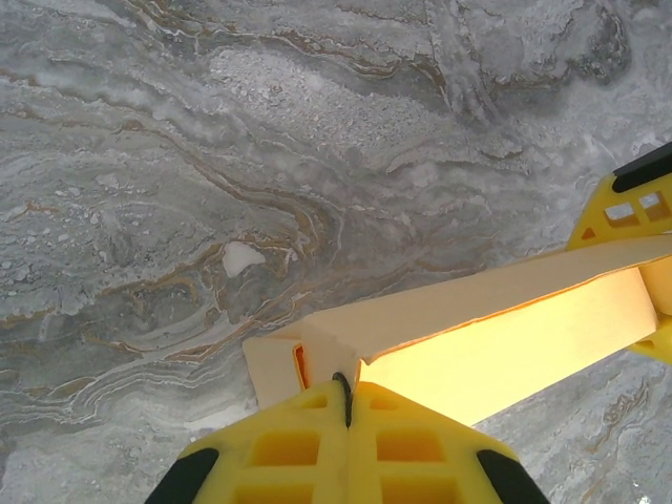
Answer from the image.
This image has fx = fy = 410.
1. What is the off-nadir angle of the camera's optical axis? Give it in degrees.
25°
